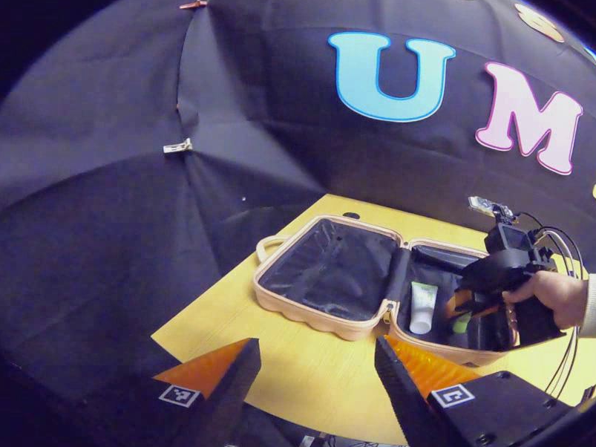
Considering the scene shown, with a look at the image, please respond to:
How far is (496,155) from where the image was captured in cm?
46.2

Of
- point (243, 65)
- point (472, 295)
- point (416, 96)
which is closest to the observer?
point (472, 295)

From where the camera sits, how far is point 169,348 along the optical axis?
31.4cm

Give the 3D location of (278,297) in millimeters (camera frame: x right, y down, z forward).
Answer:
(-33, 136, 369)

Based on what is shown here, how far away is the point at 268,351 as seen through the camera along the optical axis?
0.33 m

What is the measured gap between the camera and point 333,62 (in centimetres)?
50.8

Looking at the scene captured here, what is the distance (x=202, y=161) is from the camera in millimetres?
697

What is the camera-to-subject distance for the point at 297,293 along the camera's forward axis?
38.4 centimetres

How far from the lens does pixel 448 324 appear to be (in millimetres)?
325

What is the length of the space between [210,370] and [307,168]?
784 mm

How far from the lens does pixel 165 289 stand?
0.66m

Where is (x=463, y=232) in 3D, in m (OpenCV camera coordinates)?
(0.539, 0.029, 0.642)

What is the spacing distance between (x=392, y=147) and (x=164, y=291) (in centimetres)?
86.2

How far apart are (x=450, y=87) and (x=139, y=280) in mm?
1069

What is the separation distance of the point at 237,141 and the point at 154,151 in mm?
278

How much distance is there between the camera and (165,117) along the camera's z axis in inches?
22.58

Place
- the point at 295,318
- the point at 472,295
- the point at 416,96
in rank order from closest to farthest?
1. the point at 472,295
2. the point at 295,318
3. the point at 416,96

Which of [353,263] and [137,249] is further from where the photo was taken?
[137,249]

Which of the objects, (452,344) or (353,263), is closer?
(452,344)

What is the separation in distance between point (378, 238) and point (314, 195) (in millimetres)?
401

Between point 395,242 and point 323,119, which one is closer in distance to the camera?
point 395,242

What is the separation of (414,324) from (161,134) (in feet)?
2.71

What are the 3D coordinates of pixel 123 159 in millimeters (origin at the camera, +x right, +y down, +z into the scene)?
(-484, -204, 502)
